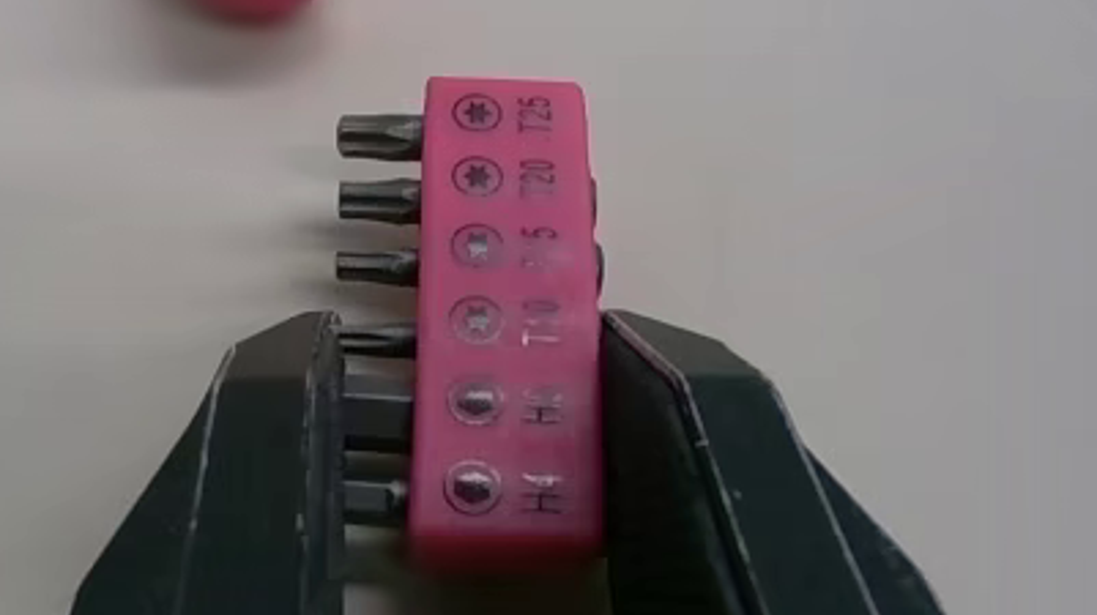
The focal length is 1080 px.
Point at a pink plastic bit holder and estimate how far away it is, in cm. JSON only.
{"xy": [501, 189], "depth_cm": 9.8}
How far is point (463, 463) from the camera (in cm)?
8.7
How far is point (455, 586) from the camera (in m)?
0.09
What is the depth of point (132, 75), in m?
0.12
